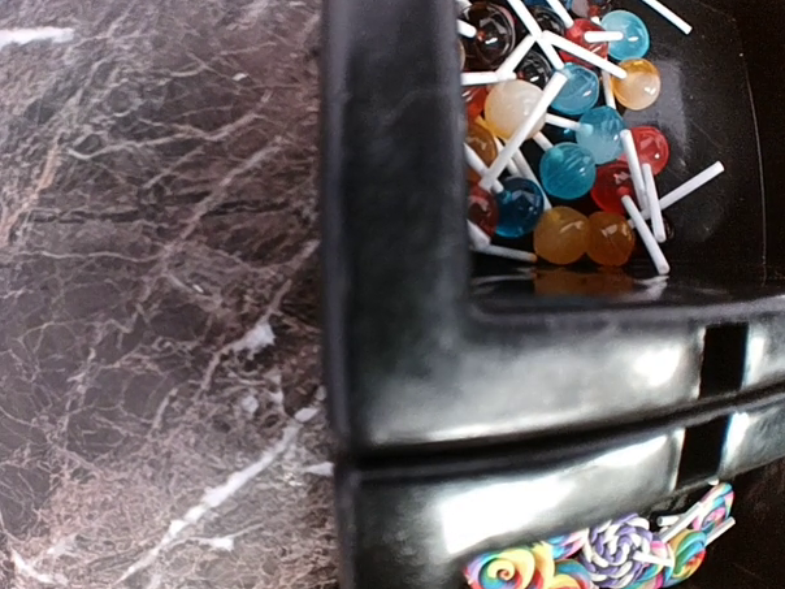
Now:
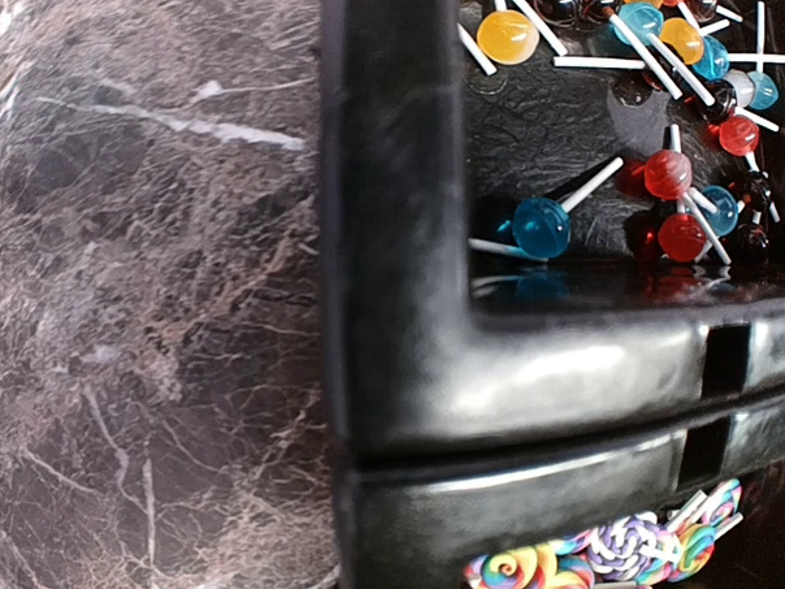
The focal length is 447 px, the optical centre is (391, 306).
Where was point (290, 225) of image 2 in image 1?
[58, 130]
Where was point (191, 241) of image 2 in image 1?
out of view
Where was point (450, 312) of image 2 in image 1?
moved
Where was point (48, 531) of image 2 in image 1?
out of view
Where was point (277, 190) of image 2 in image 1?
[45, 92]
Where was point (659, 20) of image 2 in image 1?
out of view
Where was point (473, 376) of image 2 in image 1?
moved
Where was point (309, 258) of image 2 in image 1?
[79, 164]
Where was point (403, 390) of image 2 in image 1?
moved
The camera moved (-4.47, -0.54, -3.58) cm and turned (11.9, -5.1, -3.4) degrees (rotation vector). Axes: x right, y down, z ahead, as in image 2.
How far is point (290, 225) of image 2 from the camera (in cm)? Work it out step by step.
Match in image 1: (58, 130)
Lens distortion: too large to triangulate
Depth: about 14.0 cm
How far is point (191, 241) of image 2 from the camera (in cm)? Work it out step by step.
Match in image 1: out of view, so can't triangulate
Depth: about 13.6 cm
